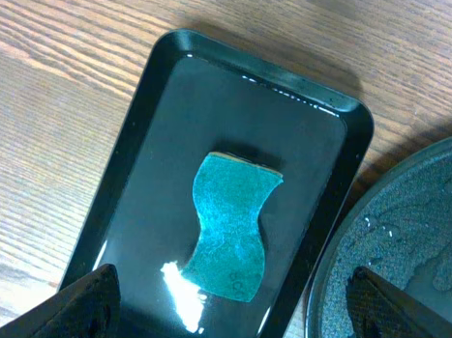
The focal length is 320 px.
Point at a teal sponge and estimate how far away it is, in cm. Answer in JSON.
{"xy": [228, 229], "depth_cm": 26.5}
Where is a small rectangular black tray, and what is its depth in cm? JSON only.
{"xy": [144, 171], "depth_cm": 29.4}
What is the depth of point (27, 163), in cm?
29.7
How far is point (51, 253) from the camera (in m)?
0.30
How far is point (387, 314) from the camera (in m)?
0.08
